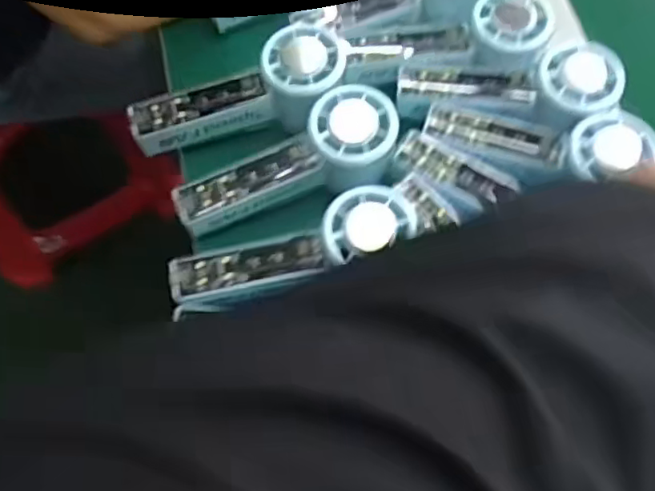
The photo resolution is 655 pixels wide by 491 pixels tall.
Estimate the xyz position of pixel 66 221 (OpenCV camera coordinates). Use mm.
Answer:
(-461, -42, 1092)

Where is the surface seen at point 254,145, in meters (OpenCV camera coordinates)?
(-0.056, -0.076, 0.469)

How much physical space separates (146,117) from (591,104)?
0.982ft

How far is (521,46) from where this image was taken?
0.430 metres

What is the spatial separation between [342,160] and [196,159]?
0.406ft

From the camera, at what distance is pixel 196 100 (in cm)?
42.4

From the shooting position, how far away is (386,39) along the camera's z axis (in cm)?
45.3

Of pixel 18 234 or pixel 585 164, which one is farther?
pixel 18 234

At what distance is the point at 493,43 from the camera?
43.3 cm

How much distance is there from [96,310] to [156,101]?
0.809 metres

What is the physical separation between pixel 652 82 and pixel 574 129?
50.0cm

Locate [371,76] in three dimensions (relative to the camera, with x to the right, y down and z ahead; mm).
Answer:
(32, -125, 457)

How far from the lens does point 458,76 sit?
44.2 centimetres

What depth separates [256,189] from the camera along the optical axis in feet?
1.324

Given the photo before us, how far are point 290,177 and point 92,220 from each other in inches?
32.25

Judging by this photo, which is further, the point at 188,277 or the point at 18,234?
the point at 18,234

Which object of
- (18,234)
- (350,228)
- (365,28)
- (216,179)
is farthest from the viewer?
(18,234)

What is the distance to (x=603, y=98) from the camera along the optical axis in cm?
41.1

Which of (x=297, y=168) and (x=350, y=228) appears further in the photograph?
(x=297, y=168)

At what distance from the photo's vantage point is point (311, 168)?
410 mm

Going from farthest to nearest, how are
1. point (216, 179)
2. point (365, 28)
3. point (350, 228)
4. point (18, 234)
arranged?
point (18, 234) → point (365, 28) → point (216, 179) → point (350, 228)

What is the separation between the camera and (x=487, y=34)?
1.424ft

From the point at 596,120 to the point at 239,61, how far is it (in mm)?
272
